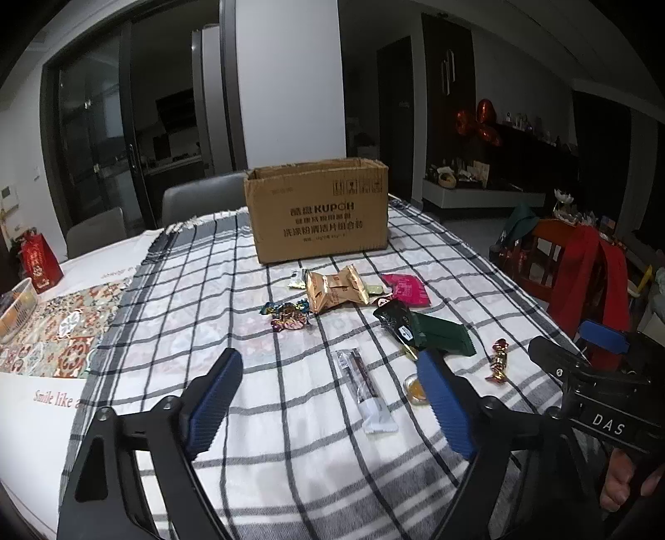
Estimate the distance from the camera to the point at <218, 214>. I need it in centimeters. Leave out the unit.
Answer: 71.6
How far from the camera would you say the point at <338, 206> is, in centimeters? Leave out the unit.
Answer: 40.1
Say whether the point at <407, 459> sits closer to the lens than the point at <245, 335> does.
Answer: yep
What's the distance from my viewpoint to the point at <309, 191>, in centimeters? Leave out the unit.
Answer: 38.0
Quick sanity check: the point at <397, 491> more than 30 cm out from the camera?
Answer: nope
